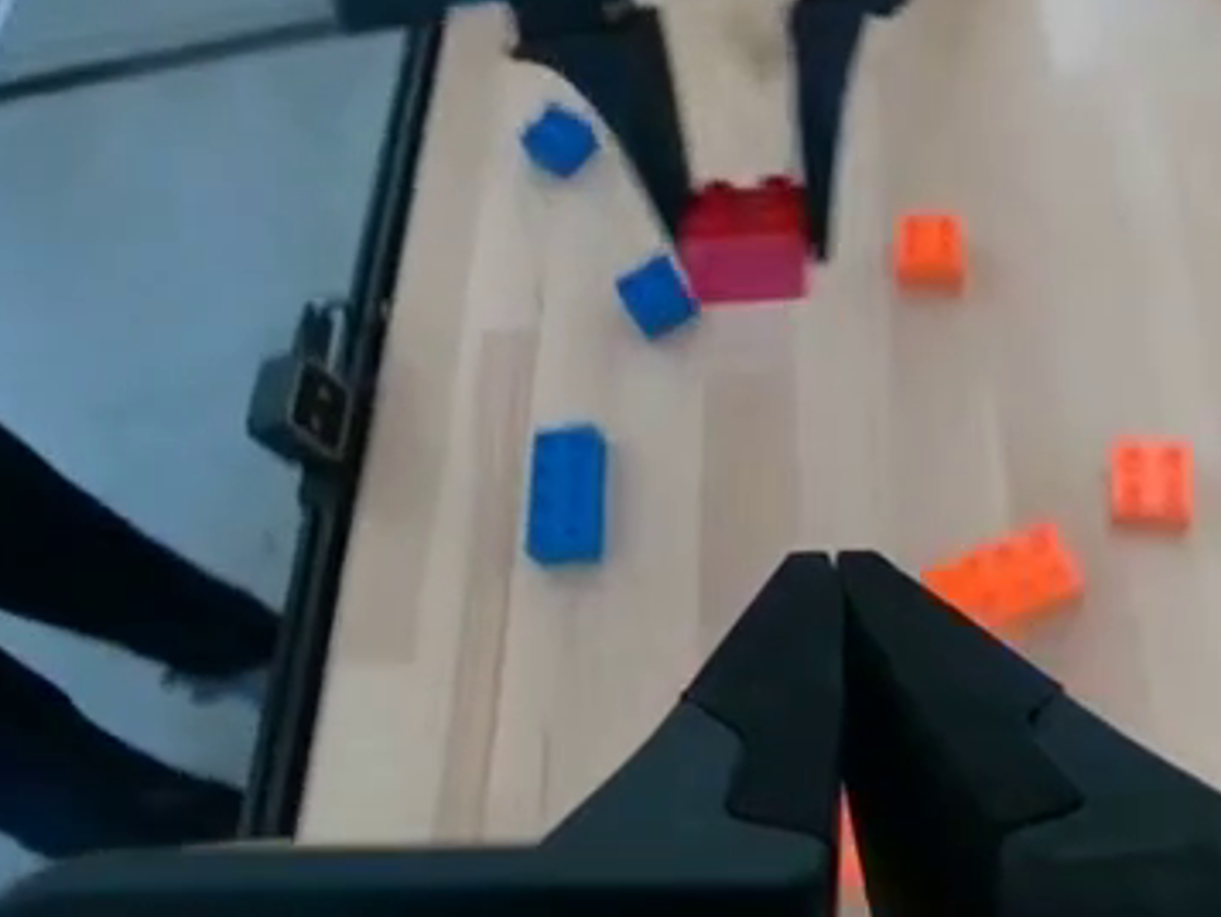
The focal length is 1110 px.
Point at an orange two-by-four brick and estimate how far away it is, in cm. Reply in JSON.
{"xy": [1014, 579], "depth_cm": 45.9}
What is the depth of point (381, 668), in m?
0.538
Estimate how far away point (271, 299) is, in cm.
183.6
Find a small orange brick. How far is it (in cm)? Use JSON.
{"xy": [928, 234], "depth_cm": 55.0}
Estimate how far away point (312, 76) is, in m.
2.084
